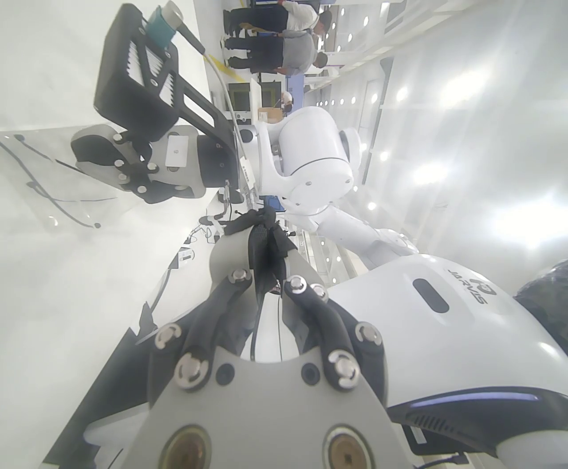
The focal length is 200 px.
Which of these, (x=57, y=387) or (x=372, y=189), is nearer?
(x=57, y=387)

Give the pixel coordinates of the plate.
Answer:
(26,156)

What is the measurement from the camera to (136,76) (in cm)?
10.4

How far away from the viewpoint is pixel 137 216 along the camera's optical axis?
1.026ft

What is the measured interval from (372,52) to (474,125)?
2.91m

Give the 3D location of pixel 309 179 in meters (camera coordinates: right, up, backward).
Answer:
(0.037, 0.055, -0.206)

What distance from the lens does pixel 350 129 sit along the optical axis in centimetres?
22.2

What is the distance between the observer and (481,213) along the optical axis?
11.466 ft

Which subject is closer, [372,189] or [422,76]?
[422,76]

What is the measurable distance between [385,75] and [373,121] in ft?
3.22

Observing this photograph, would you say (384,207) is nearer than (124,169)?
No

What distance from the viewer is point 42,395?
18.8 cm

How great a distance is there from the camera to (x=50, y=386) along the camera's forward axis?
194mm

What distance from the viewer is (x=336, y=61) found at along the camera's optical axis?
207.58 inches

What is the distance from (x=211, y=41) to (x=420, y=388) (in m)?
3.39

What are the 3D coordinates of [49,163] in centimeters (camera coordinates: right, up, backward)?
(-22.1, 6.8, -19.5)

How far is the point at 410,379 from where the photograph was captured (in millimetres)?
288

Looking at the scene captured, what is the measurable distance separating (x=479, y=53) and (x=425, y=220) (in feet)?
9.53
